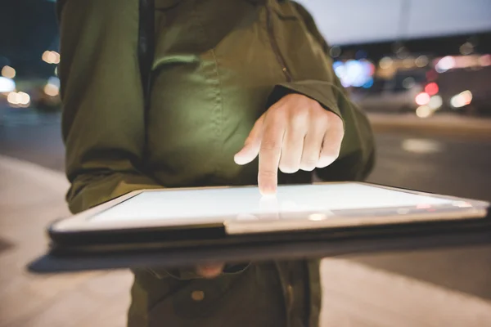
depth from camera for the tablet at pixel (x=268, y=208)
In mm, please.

The depth is 270 millimetres.

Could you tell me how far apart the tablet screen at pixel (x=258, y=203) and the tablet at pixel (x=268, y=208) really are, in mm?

Best guess: 21 millimetres.

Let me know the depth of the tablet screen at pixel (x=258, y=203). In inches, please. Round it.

Roughly 11 inches from the viewpoint.

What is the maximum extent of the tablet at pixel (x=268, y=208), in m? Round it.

Around 0.22 metres, longest side.

